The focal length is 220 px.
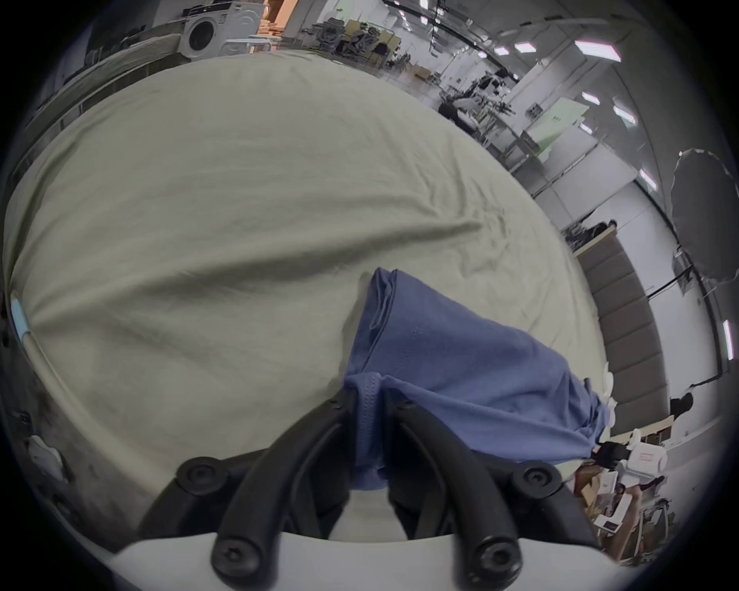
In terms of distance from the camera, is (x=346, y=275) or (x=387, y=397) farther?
(x=346, y=275)

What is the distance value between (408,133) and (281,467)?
0.443 metres

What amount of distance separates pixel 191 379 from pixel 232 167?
149 millimetres

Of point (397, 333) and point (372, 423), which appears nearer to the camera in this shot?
point (372, 423)

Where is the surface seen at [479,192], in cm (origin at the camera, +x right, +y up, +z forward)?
(19.5, 18.6, 33.1)

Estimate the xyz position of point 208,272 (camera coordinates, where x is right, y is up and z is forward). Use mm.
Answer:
(-84, 12, 93)

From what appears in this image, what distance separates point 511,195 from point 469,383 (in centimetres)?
62.4

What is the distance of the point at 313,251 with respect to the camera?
12.9 centimetres

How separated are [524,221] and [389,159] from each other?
1.422 feet

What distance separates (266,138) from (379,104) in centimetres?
35.1

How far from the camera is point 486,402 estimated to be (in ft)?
0.424

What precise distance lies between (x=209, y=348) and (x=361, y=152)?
233mm

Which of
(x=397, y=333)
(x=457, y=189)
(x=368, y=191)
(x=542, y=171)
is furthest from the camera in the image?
(x=542, y=171)

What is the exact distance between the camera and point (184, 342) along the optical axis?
0.250 ft

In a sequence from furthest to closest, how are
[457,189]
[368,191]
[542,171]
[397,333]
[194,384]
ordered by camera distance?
1. [542,171]
2. [457,189]
3. [368,191]
4. [397,333]
5. [194,384]

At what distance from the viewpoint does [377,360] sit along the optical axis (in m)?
0.113

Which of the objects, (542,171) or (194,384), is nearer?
(194,384)

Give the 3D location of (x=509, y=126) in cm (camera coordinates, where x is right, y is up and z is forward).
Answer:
(229.3, 279.6, 236.3)

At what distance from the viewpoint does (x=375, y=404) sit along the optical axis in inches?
3.53

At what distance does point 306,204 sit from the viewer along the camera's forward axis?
142 millimetres

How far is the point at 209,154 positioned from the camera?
0.121 m

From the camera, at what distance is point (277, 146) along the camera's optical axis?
15.7 centimetres

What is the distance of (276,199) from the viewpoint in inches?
5.24
